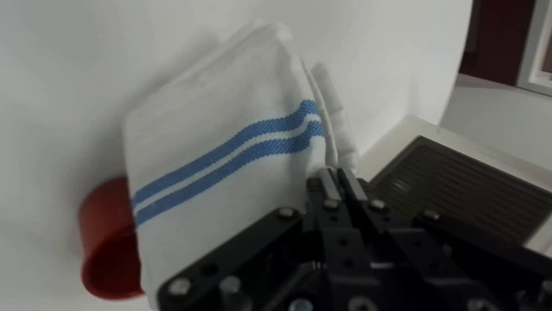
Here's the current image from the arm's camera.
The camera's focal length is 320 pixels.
1. What's the distance to the red cup seen at x=103, y=224 from the camera position?
Roughly 25.0 cm
2. camera to pixel x=458, y=174 distance pls
Roughly 46.2 cm
3. Pixel x=315, y=142 is it farther from camera than pixel x=241, y=255? (Y/N)
Y
4. From the red cup seen at x=103, y=224, how far is pixel x=458, y=174?
Roughly 45.4 cm
5. How far is pixel x=76, y=125 away from pixel x=362, y=48?
Roughly 34.5 cm
